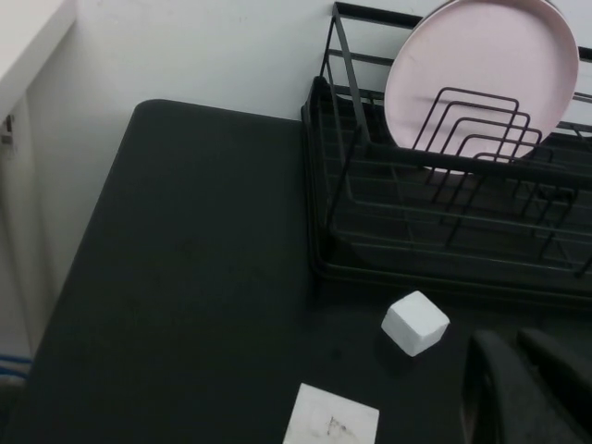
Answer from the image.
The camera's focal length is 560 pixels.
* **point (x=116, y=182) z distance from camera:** 53.9 centimetres
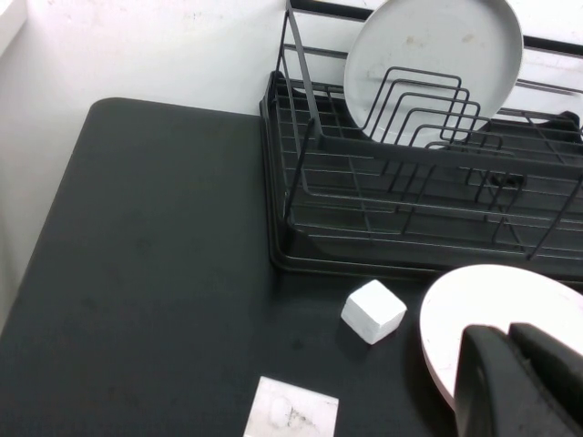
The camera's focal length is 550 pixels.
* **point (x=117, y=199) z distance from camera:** 51.6 centimetres
